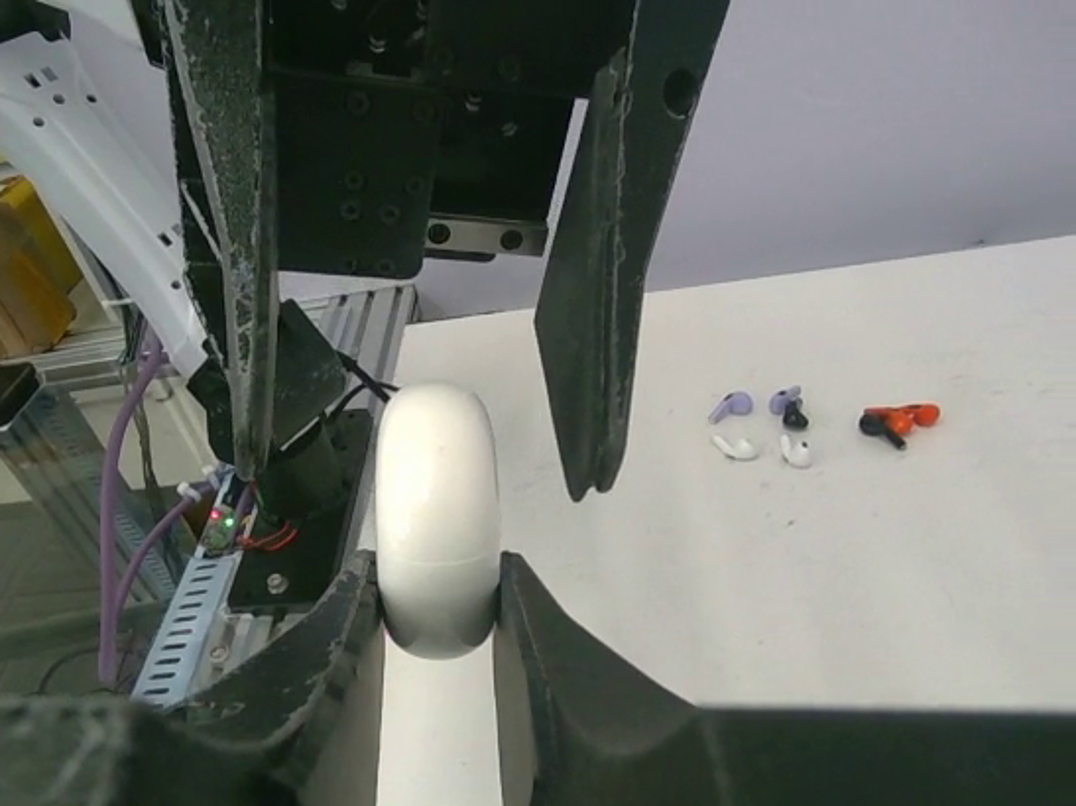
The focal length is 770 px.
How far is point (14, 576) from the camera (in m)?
0.643
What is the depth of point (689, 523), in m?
0.469
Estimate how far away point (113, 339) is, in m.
0.820
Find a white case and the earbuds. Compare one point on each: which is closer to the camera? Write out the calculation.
White case: at (437, 521), depth ~ 12.1 cm
Earbuds: at (734, 447), depth ~ 50.8 cm
Compare the depths: 12.1 < 50.8
Closer: white case
